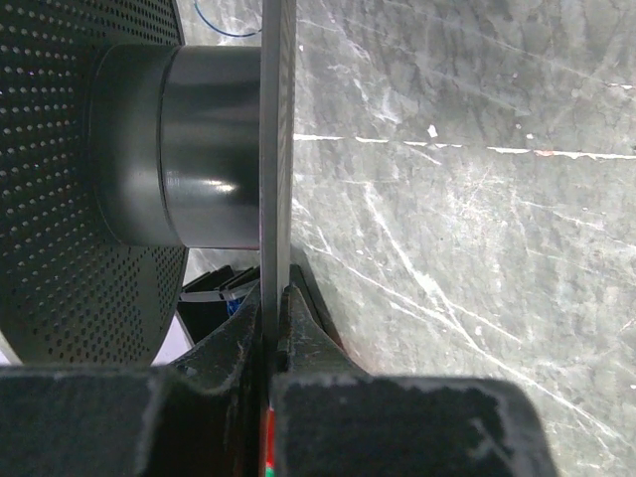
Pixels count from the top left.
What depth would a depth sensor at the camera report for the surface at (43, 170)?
4.8 inches
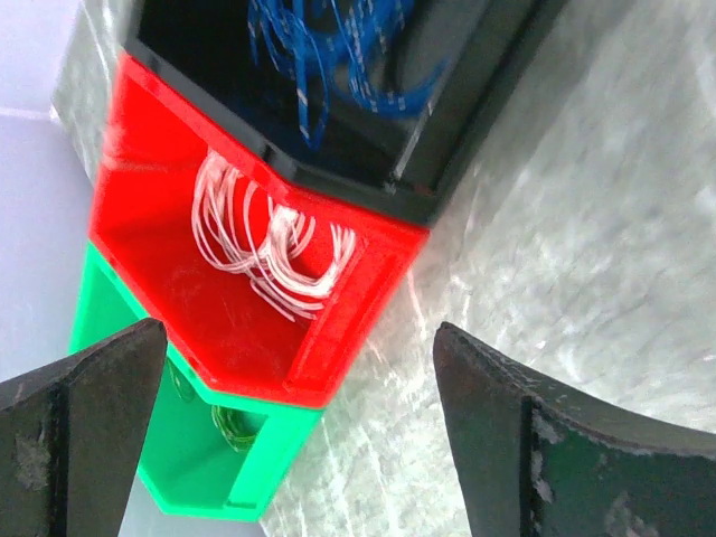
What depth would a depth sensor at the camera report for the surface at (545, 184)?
8.3 inches
